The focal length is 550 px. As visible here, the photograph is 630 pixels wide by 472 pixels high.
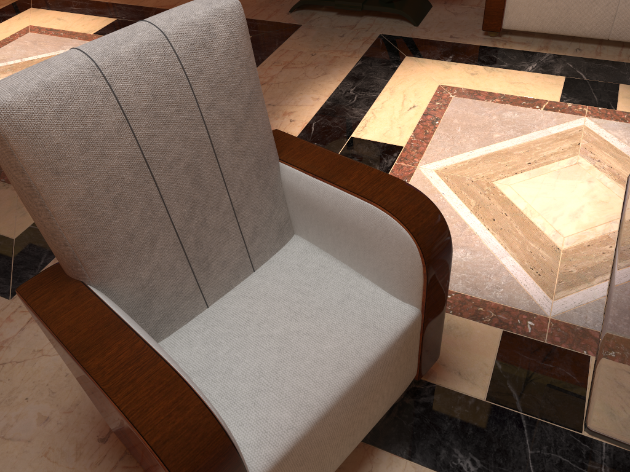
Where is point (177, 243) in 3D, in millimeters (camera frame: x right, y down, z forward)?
(-291, 62, 1154)

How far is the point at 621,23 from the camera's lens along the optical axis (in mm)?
2667

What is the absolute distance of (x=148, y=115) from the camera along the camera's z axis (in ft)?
3.35

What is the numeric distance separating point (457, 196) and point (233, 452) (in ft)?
4.70

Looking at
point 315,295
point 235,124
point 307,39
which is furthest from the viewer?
point 307,39

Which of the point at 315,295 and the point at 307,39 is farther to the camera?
the point at 307,39

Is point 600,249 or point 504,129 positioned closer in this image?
point 600,249

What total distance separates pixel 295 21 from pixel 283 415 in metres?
2.82

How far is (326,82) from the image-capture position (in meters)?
2.79

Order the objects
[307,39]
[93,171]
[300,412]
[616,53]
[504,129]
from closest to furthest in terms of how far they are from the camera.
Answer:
1. [93,171]
2. [300,412]
3. [504,129]
4. [616,53]
5. [307,39]

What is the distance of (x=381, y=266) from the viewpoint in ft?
4.09

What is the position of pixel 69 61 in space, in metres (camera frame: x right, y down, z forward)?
(-0.43, -0.26, 0.95)

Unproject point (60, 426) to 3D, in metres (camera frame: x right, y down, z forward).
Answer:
(-0.69, 0.58, 1.48)

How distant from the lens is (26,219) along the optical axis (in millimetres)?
2152

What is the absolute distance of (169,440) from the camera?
83cm

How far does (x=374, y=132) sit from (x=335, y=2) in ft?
4.22

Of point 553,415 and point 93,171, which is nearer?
point 93,171

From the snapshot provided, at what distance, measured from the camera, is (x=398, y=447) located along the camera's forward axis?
1371 millimetres

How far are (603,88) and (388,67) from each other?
103cm

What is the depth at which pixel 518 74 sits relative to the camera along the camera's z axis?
8.84 feet

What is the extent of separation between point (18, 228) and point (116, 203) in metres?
1.33

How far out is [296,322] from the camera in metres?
1.20

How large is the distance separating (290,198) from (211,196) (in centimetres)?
25
